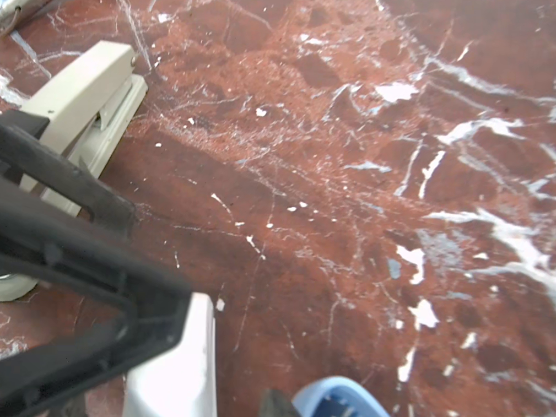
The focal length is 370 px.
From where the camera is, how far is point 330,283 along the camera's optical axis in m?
0.181

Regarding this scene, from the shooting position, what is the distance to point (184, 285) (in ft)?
0.248

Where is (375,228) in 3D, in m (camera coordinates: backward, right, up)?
(-0.197, 0.042, -0.009)

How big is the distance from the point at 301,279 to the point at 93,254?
12.9 cm

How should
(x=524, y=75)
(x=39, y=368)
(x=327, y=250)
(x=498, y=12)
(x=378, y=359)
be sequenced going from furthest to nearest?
(x=498, y=12)
(x=524, y=75)
(x=327, y=250)
(x=378, y=359)
(x=39, y=368)

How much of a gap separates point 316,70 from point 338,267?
0.127 meters

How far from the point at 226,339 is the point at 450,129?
160 millimetres

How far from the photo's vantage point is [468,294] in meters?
0.186

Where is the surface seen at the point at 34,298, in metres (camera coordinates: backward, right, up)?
(-0.158, -0.117, -0.042)

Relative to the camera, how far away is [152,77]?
24.1cm

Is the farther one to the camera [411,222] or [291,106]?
[291,106]

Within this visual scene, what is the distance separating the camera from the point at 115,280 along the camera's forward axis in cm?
6.5

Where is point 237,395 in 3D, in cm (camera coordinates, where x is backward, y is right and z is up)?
(-15.2, -1.7, -6.9)

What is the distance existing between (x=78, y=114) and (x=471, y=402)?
0.196 m

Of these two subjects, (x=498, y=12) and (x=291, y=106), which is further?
(x=498, y=12)

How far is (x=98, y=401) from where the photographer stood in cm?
14.2

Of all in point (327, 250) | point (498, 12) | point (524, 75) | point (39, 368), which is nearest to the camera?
point (39, 368)

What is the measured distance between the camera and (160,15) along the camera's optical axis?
277 millimetres

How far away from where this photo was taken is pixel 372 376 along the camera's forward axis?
6.44 inches

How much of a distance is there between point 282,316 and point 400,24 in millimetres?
207

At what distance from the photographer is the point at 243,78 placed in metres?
0.245

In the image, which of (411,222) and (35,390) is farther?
(411,222)

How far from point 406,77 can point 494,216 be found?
0.092m
